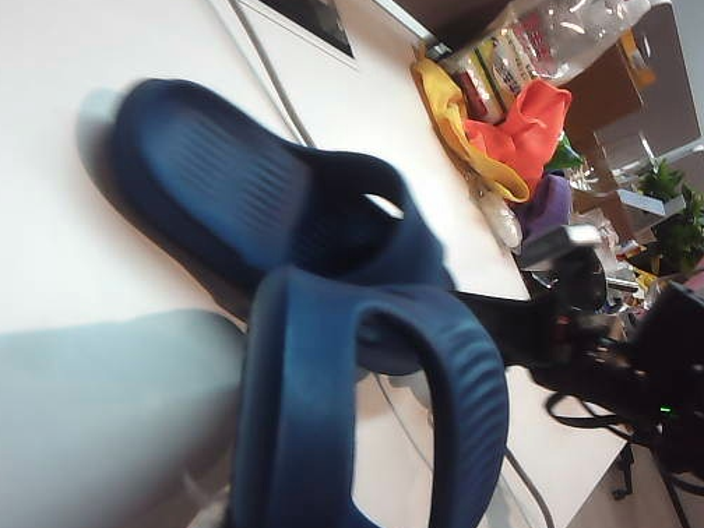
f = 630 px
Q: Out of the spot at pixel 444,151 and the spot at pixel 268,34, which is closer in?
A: The spot at pixel 268,34
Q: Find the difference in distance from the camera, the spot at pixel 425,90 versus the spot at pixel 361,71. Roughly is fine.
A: Roughly 13 centimetres
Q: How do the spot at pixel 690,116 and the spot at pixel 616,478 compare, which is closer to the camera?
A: The spot at pixel 690,116
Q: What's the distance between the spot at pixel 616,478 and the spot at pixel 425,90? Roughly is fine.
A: Roughly 273 centimetres
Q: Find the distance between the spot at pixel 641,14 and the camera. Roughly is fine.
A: Roughly 91 centimetres
